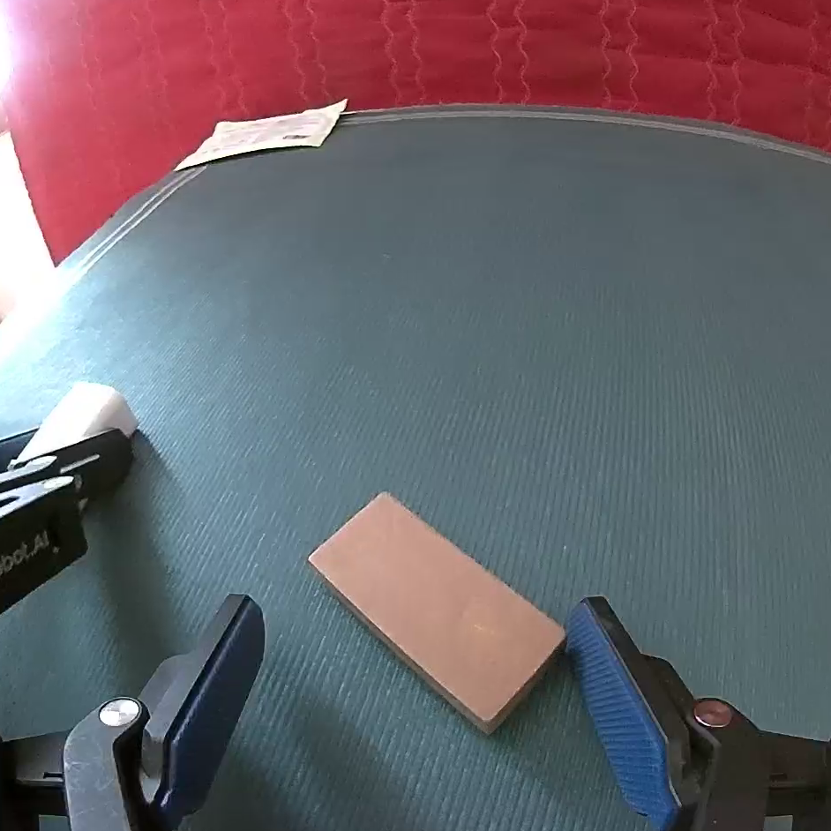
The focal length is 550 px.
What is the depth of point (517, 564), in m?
0.137
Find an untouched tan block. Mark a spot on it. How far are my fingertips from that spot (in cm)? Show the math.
Where the fingertips would meet: at (417, 611), depth ≈ 12.9 cm
Untouched tan block: at (437, 611), depth ≈ 11.8 cm
Forward = object depth - fingertip depth = 11.8 - 12.9 = -1.1 cm
Right of the fingertips ≈ 0.4 cm
Down from the fingertips ≈ -0.3 cm
Distance = √(forward² + right² + down²) = √((-1.1)² + 0.4² + (-0.3)²) = 1.2 cm
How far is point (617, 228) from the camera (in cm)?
24.2
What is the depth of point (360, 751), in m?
0.111
